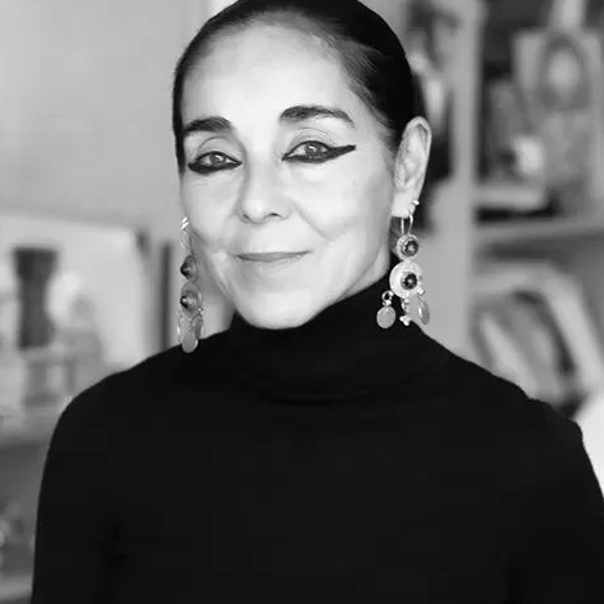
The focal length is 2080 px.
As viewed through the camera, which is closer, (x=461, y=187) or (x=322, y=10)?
(x=322, y=10)

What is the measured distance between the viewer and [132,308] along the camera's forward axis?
2.73 m

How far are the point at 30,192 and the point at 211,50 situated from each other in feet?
5.39

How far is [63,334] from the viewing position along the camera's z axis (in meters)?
2.72

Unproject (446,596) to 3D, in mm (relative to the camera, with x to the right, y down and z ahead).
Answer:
(92, 187, 1314)

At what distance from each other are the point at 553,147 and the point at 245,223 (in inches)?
92.2

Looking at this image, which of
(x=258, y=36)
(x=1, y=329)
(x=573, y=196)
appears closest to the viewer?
(x=258, y=36)

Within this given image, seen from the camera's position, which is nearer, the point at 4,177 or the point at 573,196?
the point at 4,177

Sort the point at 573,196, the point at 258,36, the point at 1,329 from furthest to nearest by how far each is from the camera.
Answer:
the point at 573,196
the point at 1,329
the point at 258,36

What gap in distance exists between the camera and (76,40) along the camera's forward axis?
2.81 m

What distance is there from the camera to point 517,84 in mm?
3537

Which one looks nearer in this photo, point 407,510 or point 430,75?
point 407,510

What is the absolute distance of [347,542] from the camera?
1305mm

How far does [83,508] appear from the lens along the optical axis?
1319 millimetres

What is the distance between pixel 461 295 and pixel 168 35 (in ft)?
2.23

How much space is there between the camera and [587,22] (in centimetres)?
365

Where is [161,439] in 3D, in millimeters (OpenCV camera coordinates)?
(-91, 89, 1341)

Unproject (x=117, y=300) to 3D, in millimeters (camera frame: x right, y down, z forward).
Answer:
(-242, -2, 2740)

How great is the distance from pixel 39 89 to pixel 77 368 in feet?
1.37

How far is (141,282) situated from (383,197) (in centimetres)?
141

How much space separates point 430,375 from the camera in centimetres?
136

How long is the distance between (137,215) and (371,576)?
4.98ft

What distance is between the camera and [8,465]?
2.89m
